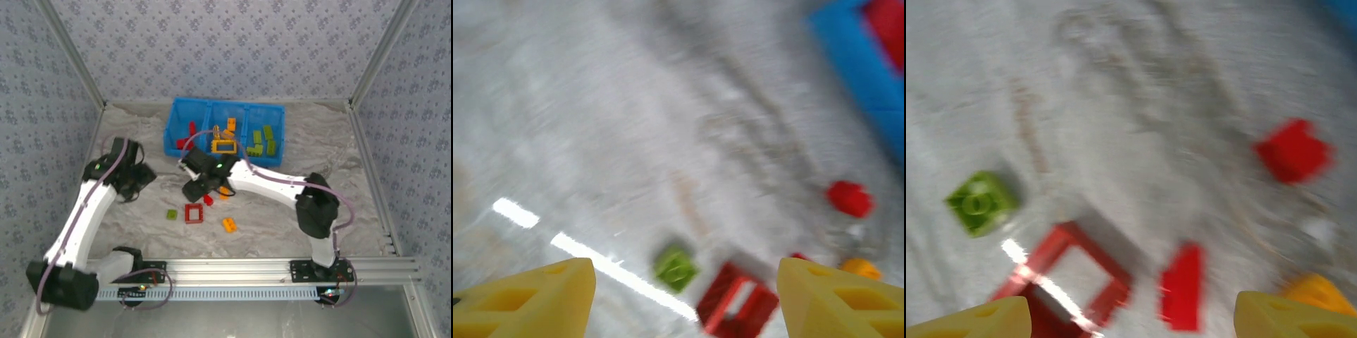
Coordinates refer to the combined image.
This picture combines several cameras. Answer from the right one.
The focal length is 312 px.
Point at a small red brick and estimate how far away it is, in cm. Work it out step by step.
Pixel: (1292, 148)
Edge pixels: (1279, 129), (1312, 176)
Size in pixels = √((1312 − 1279)² + (176 − 129)²) = 57 px
Physical size ≈ 3.1 cm
Distance = focal length × physical size / size in pixels = 312 × 3.1 / 57 = 17.0 cm
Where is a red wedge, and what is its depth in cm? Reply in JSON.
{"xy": [1182, 287], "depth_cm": 17.2}
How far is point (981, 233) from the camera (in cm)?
20.0
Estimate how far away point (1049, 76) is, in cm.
21.6
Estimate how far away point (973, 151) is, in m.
0.220
